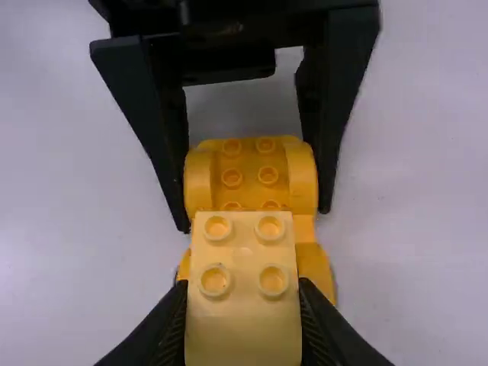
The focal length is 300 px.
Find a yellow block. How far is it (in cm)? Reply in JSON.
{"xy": [242, 308], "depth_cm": 8.1}
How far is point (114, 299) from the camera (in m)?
0.135
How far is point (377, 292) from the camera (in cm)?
12.9
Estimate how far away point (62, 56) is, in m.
0.214
